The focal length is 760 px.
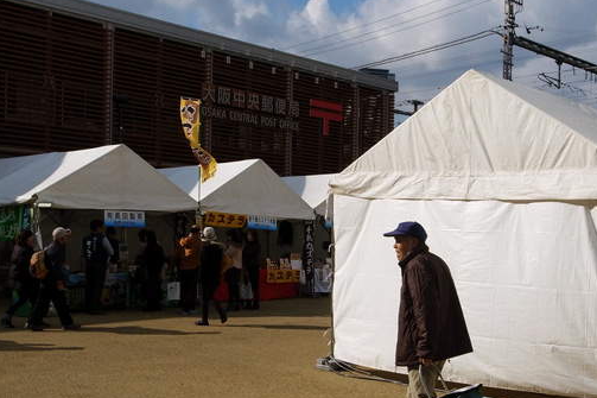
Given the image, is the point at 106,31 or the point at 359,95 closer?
the point at 106,31

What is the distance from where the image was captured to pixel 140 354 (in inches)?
383

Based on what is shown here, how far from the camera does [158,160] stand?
79.9 feet

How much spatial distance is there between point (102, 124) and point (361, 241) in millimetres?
15931

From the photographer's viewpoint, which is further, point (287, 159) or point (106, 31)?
point (287, 159)

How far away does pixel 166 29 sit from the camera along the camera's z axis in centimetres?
2431

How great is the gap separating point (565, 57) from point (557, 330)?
2895cm

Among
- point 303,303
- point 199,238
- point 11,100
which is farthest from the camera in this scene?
point 11,100

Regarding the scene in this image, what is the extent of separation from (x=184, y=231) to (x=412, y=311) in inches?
505

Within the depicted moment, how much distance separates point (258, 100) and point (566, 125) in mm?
20320

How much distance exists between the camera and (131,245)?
1965 cm

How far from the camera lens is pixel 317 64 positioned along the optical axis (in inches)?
1142

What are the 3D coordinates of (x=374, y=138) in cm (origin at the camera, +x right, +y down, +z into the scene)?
(312, -248, 3113)

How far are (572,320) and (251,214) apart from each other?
10.7 meters

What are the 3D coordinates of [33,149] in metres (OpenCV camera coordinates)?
(-7.43, -1.39, 21.50)

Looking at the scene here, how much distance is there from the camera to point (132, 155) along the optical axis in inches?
599

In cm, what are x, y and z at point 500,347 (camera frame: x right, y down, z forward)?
(198, 145, 729)

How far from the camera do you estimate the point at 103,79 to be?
22962mm

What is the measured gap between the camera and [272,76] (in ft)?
90.0

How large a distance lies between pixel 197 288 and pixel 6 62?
393 inches

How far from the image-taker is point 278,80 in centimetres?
2764

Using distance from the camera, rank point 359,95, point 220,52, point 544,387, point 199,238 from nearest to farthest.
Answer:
point 544,387, point 199,238, point 220,52, point 359,95

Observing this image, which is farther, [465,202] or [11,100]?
[11,100]
